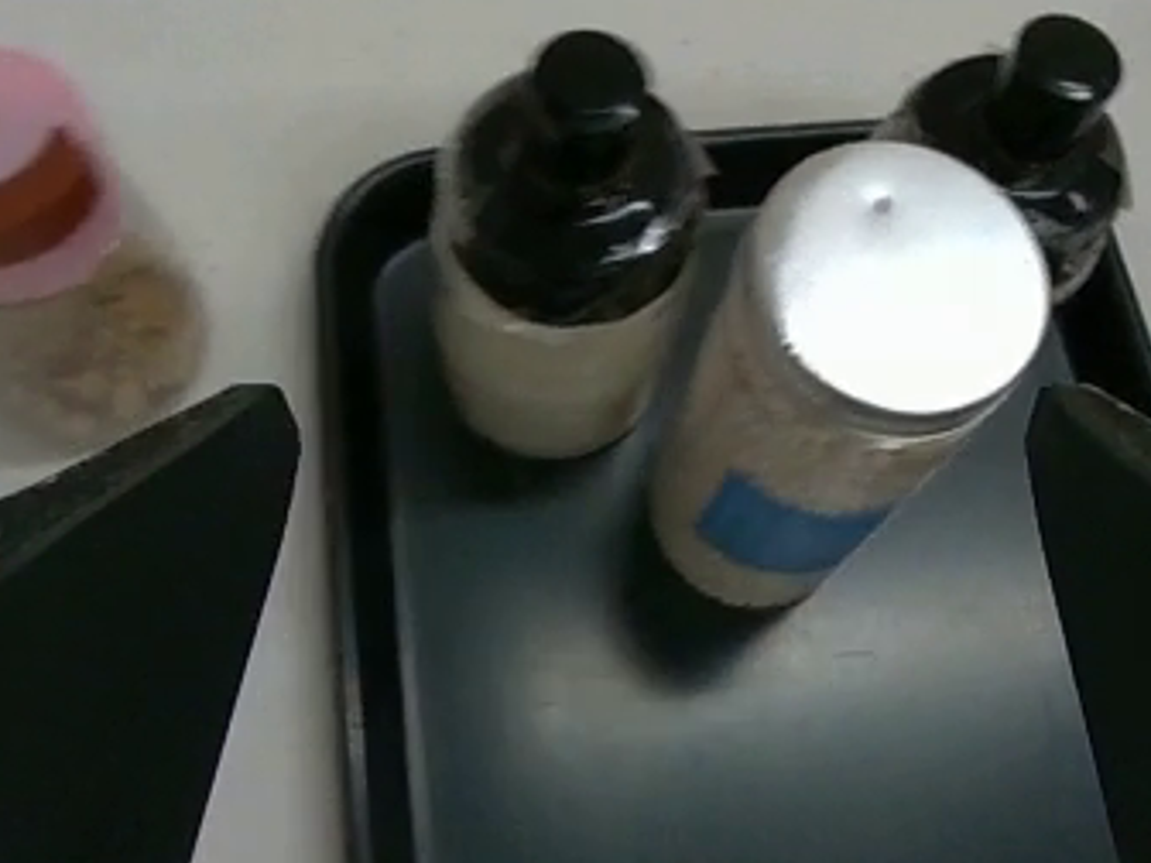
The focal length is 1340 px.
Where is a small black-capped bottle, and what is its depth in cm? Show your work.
Location: (573, 179)
Endpoints: (433, 244), (693, 244)
Apparent size = 693 − 433 = 260 px
True size ≈ 5.9 cm
Distance from the camera = focal length × true size ÷ apparent size = 1340 × 5.9 ÷ 260 = 30.4 cm
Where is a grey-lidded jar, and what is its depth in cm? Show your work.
Location: (885, 303)
Endpoints: (725, 296), (944, 461)
Apparent size = √((944 − 725)² + (461 − 296)²) = 274 px
True size ≈ 5.3 cm
Distance from the camera = focal length × true size ÷ apparent size = 1340 × 5.3 ÷ 274 = 25.9 cm
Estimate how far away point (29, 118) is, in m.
0.28
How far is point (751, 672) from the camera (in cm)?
35.9
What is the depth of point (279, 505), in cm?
14.9
